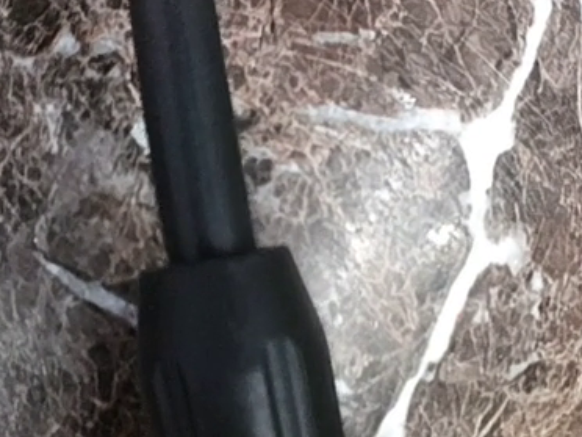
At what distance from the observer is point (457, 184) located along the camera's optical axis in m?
0.118

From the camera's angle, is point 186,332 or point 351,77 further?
point 351,77

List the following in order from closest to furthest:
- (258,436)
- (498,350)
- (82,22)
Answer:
1. (258,436)
2. (82,22)
3. (498,350)

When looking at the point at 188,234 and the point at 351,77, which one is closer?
the point at 188,234

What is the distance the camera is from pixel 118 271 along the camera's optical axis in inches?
3.89

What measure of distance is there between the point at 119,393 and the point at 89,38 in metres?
0.070

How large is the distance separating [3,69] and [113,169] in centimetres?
3.0

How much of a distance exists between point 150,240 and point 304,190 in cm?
3.2

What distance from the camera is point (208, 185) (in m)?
0.062

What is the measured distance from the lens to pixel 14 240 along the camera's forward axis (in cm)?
9.3

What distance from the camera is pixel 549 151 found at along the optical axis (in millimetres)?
125

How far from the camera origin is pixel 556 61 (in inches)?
4.93

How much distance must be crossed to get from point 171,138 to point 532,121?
0.320 ft

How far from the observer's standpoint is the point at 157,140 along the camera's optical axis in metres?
0.063

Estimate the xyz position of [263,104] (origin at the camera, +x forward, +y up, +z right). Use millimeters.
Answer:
(105, 23, -5)

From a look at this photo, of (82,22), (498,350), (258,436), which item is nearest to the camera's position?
(258,436)

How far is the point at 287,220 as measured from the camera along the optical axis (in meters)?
0.107

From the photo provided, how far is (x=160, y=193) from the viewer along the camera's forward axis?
0.210 feet

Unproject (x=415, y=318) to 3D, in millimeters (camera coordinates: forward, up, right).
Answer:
(117, -22, 28)

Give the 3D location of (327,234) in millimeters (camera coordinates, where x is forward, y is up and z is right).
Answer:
(110, -3, 8)

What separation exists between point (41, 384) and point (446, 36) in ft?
0.378

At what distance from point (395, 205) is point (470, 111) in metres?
0.029

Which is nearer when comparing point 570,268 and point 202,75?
point 202,75
